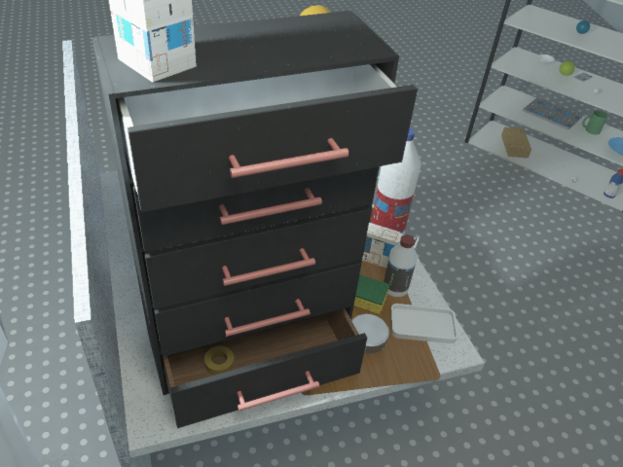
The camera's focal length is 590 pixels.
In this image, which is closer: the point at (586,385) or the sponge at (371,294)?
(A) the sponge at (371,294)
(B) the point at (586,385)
(A)
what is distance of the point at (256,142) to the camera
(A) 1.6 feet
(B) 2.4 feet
(B)
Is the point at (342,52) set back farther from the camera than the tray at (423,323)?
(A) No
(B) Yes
(A)
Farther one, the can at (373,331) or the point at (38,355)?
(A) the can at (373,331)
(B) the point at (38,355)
(B)
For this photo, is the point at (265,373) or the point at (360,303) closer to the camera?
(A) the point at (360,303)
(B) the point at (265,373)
(B)
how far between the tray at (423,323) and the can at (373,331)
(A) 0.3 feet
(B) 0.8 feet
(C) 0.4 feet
(C)
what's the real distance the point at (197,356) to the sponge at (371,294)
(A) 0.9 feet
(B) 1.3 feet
(B)
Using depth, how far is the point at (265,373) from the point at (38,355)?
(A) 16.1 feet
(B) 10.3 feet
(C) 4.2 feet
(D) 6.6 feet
(C)
